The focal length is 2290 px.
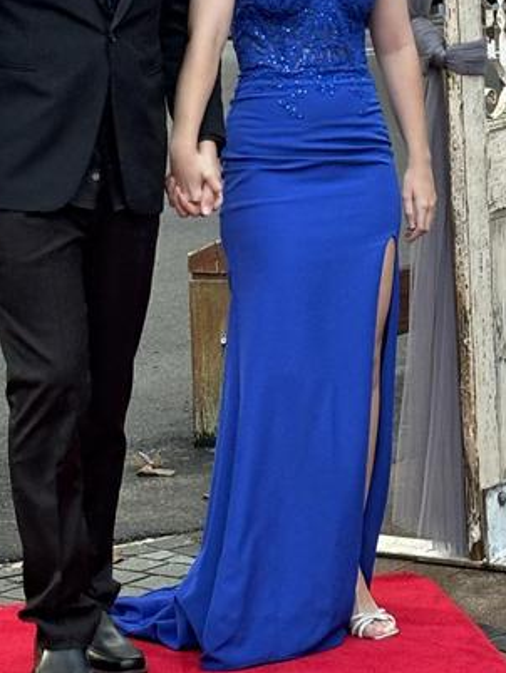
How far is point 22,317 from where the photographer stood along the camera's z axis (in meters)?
5.05

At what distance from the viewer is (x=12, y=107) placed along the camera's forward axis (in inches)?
196

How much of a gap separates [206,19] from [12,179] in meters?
0.65

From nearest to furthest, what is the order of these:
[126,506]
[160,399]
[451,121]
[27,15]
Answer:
[27,15]
[451,121]
[126,506]
[160,399]

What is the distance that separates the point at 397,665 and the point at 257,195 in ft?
3.81

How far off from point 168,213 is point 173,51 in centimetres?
902

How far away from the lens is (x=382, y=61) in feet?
18.6

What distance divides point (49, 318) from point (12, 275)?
13cm

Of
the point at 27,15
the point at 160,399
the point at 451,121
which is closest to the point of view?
the point at 27,15

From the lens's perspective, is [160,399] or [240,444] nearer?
[240,444]

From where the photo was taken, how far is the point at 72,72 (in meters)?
4.98

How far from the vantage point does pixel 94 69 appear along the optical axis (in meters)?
5.01

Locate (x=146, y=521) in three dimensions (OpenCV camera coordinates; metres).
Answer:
(-0.33, 0.58, 7.17)

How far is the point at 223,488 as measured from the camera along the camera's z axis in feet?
18.2

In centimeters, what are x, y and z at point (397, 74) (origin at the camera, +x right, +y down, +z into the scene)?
(36, -65, 565)

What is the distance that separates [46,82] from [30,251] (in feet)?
1.23

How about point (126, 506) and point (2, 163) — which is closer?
point (2, 163)

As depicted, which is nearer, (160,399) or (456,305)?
(456,305)

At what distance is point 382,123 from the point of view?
18.3 ft

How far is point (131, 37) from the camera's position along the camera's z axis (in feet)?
16.7

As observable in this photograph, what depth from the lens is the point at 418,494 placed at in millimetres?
6332

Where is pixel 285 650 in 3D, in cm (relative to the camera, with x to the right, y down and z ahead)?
(8, 75, 553)

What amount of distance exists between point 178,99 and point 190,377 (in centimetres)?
420
